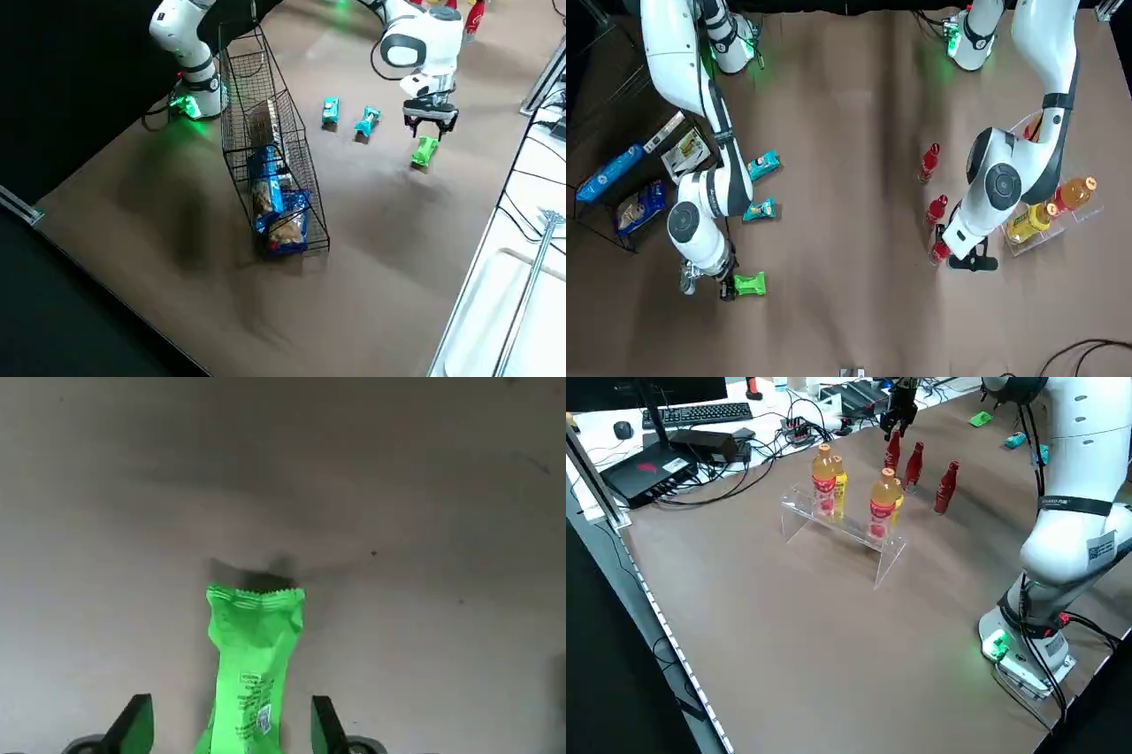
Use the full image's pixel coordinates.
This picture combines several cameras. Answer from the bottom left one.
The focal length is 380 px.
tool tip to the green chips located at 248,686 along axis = 3.0 centimetres
